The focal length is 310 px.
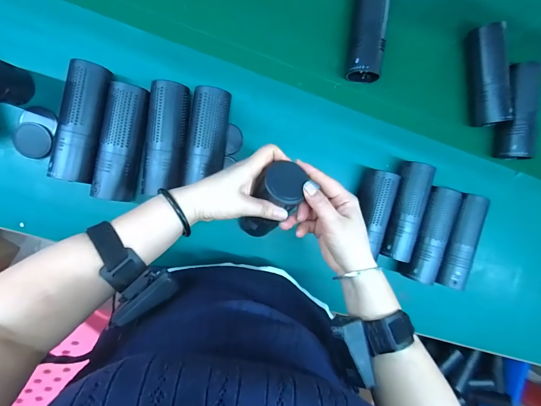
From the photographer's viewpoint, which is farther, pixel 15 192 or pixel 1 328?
pixel 15 192

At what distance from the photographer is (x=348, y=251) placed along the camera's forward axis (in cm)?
34.2

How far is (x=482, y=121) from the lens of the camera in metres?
0.54

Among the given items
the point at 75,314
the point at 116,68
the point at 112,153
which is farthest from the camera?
the point at 116,68

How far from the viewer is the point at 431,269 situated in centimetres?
51.2

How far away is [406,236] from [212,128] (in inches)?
13.89

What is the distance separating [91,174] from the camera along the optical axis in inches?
16.96

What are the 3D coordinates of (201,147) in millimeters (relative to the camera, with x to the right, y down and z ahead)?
(-100, -80, 444)

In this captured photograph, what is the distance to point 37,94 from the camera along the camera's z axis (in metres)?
0.46

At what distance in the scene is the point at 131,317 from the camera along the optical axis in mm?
318

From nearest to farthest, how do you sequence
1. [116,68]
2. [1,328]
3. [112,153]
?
[1,328]
[112,153]
[116,68]

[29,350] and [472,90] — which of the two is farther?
[472,90]

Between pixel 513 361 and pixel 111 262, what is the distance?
1.33m

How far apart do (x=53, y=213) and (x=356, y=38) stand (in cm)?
54.9

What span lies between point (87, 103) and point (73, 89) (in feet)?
0.08

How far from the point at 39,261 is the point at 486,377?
4.827ft

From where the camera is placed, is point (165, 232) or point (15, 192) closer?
point (165, 232)

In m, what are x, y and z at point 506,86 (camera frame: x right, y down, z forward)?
(0.399, -0.197, 0.518)

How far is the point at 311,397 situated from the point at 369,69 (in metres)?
0.47

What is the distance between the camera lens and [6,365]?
219mm

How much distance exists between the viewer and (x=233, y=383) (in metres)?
0.17

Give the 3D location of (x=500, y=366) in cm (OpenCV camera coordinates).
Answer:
(82.2, 58.5, 109.3)

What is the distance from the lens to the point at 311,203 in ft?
1.14
